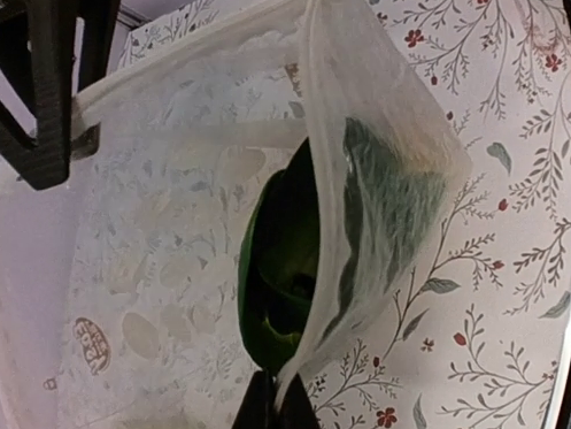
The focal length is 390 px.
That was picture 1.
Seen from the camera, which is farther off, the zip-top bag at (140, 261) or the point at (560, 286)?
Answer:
zip-top bag at (140, 261)
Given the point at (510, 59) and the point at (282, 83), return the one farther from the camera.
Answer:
point at (282, 83)
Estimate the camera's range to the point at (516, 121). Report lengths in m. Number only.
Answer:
0.261
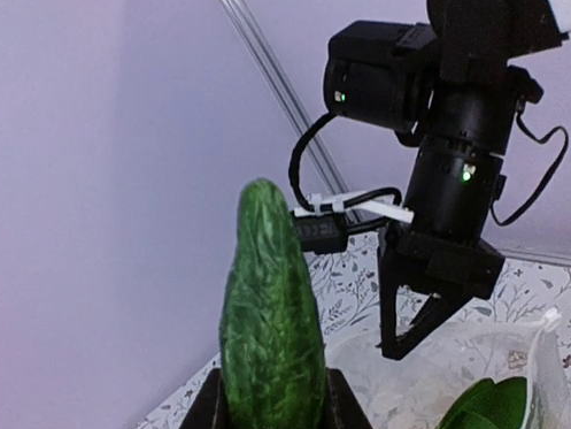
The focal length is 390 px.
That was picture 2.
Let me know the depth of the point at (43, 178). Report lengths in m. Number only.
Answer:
0.557
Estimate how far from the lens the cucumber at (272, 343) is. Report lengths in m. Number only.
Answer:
0.075
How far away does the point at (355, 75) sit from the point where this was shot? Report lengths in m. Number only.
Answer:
0.240
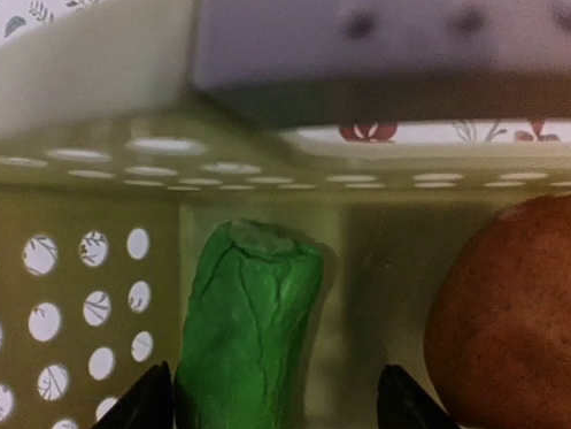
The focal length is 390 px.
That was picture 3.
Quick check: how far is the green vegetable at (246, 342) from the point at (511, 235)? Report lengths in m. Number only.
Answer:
0.056
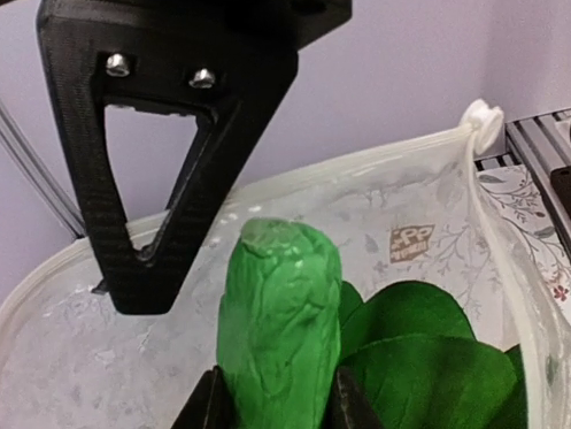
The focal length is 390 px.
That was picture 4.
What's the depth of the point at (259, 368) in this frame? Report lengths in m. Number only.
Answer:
0.076
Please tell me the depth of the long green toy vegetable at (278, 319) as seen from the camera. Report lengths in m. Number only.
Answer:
0.075
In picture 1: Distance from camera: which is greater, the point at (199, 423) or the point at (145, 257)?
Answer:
point at (145, 257)
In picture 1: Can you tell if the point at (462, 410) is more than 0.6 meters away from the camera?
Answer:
no
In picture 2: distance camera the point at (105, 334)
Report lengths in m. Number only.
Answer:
0.635
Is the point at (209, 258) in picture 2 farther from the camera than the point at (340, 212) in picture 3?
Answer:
yes
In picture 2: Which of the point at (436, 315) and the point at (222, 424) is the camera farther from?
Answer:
point at (436, 315)
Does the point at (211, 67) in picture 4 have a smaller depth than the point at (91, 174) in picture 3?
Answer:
no
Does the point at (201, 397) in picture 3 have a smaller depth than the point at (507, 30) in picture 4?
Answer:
yes
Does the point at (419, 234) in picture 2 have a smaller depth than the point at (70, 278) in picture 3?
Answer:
no
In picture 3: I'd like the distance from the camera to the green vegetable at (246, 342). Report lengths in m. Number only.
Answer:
0.080
